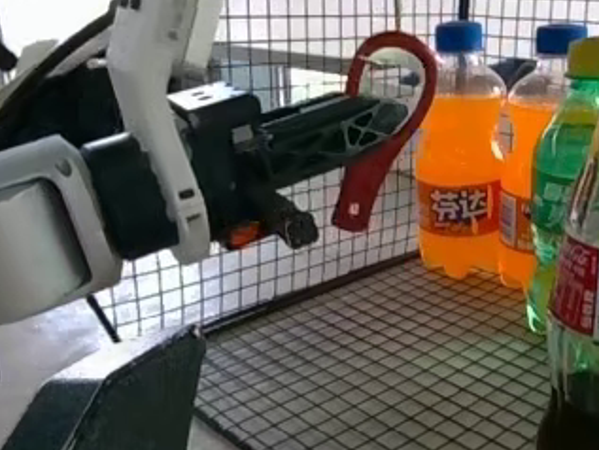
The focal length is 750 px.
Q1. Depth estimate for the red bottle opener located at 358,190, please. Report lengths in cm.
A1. 36.3 cm.

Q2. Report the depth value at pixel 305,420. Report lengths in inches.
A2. It's about 13.1 in away.

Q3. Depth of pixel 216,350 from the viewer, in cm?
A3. 39.7 cm, roughly.

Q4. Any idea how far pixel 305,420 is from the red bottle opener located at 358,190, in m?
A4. My estimate is 0.112 m.

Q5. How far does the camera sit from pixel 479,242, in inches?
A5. I'd say 18.4 in.

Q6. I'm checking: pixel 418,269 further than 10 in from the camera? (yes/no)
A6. yes

